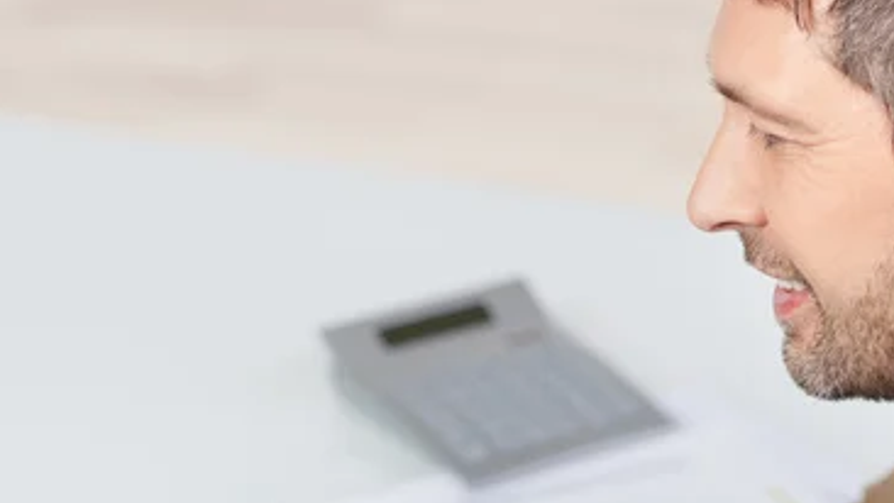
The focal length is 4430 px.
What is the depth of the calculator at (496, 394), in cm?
270.4
